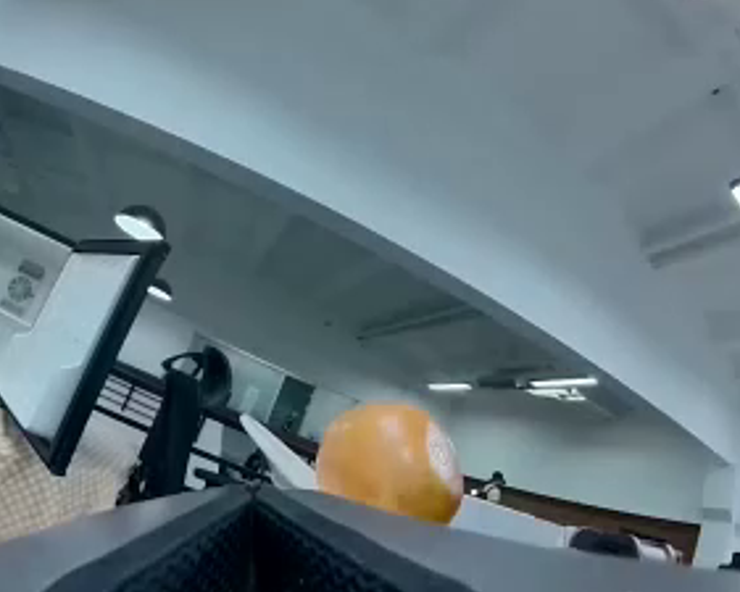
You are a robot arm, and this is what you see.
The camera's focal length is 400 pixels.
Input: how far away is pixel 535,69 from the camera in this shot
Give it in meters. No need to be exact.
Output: ~2.60 m
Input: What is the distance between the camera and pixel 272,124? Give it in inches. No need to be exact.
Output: ~82 in
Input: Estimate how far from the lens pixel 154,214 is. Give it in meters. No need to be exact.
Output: ~3.14 m
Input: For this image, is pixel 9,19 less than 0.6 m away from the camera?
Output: no
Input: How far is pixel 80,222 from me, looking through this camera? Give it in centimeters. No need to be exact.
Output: ~428 cm
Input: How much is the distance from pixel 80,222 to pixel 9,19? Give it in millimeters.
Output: ~3414 mm
